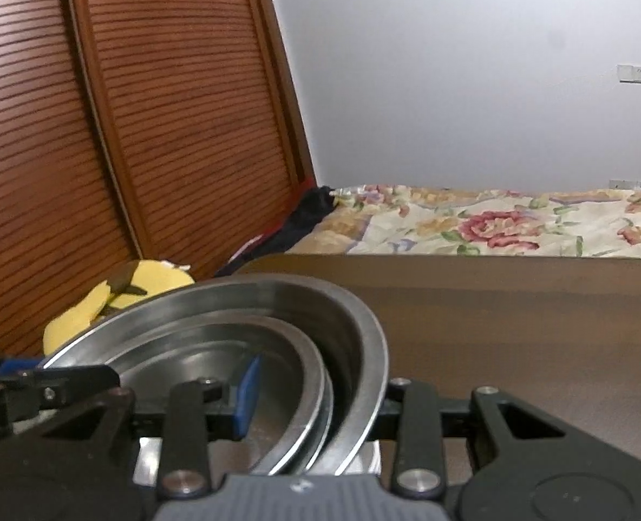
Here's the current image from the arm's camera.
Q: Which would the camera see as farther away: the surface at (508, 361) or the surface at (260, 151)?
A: The surface at (260, 151).
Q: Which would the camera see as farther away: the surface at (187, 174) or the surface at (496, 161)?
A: The surface at (496, 161).
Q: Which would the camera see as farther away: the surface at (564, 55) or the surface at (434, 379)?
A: The surface at (564, 55).
